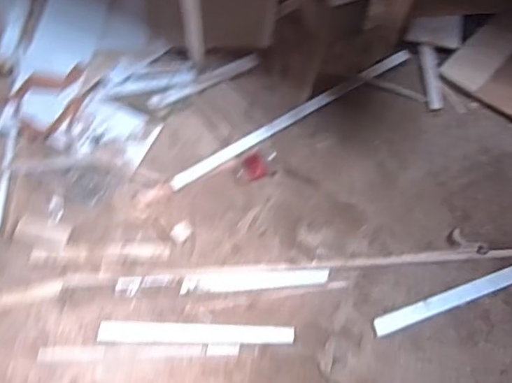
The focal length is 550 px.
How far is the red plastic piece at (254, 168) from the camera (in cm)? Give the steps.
Edges: (249, 155), (260, 178)
Real size ≈ 7.7 cm
Apparent size = √((260 - 249)² + (178 - 155)²) = 25 px
Depth = focal length × real size / apparent size = 550 × 7.7 / 25 = 169.4 cm
